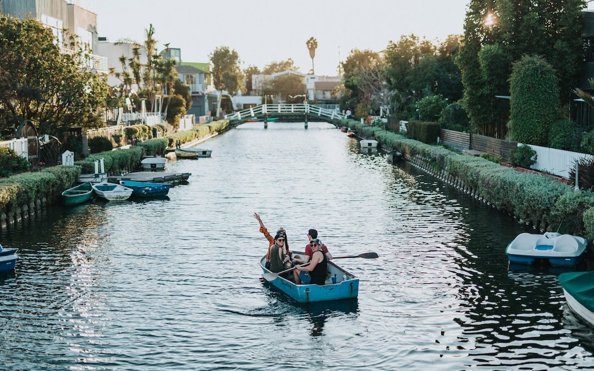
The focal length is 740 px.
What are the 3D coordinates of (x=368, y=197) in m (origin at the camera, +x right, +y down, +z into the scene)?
(3.87, 0.67, 39.63)

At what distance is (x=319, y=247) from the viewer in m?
19.4

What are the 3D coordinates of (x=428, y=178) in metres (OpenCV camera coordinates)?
(8.64, -0.49, 48.51)

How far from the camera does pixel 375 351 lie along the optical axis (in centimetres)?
1573

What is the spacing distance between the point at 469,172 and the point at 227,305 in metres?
23.1

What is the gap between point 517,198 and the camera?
30022mm

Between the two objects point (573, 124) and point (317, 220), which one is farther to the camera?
point (573, 124)

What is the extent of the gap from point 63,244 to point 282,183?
20.7m

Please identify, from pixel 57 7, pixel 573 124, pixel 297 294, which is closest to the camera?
pixel 297 294

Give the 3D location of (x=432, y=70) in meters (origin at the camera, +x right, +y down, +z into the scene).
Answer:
(14.33, -12.16, 77.83)

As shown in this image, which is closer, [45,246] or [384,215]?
[45,246]

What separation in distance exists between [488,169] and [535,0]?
17.4 metres

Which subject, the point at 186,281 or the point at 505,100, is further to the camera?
the point at 505,100

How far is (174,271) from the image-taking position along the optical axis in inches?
907

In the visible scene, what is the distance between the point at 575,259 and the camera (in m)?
22.2

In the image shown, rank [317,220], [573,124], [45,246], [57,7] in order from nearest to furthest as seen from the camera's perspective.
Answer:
[45,246] → [317,220] → [573,124] → [57,7]

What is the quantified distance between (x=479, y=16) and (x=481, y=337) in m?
39.6

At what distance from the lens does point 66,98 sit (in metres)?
48.1

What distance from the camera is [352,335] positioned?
16.9 meters

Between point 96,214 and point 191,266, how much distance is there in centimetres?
1289

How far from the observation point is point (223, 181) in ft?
159

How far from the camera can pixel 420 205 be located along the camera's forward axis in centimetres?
3672

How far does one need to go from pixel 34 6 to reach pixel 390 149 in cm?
3373
